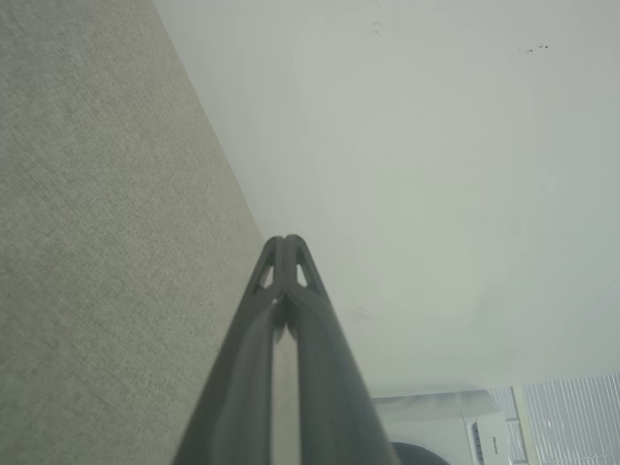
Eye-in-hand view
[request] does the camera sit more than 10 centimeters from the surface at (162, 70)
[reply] Yes
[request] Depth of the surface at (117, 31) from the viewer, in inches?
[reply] 8.6
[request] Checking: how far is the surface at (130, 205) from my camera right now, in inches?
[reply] 7.9
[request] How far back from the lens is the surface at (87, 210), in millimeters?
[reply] 169
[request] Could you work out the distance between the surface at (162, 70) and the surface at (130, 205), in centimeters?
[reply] 14.7
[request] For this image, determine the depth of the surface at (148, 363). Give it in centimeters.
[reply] 19.3
